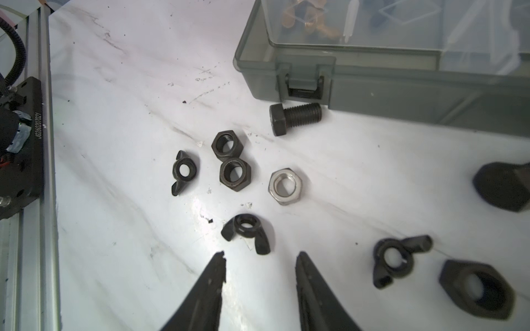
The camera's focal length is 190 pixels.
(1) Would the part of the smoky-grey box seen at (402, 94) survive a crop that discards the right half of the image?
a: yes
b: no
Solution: b
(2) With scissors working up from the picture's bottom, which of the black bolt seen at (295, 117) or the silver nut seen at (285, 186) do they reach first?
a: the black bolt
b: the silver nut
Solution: b
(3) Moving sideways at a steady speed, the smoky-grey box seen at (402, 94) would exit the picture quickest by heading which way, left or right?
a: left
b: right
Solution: b
